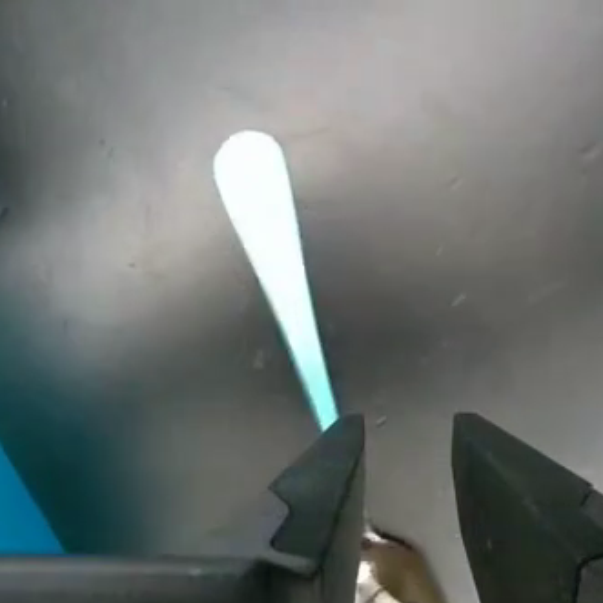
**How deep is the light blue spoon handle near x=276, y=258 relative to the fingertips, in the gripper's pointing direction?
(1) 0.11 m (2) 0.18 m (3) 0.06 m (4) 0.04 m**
3

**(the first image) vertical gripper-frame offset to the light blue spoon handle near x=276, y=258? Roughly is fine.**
Up by 0.02 m

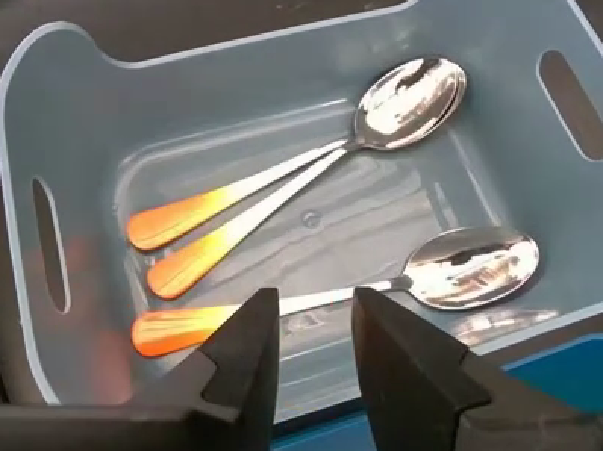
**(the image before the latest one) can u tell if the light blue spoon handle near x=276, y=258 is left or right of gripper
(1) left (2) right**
1

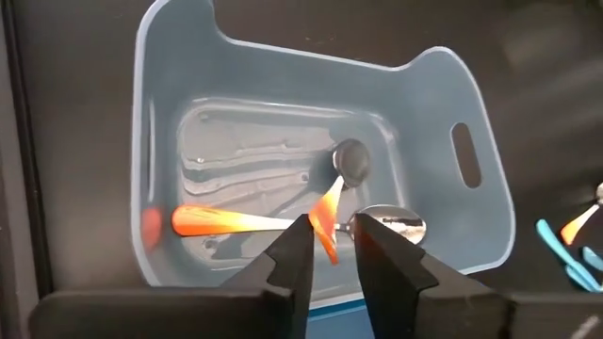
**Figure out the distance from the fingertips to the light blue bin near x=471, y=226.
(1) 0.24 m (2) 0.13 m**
2

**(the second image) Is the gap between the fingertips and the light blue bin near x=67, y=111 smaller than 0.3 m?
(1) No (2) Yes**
2

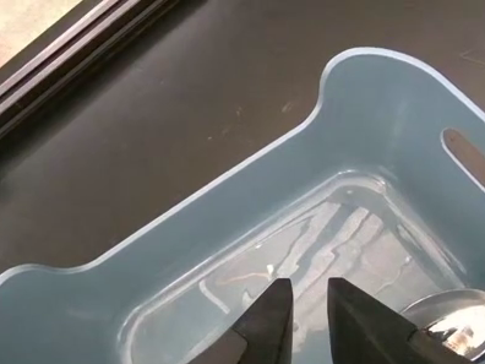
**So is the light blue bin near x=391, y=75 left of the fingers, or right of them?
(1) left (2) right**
2

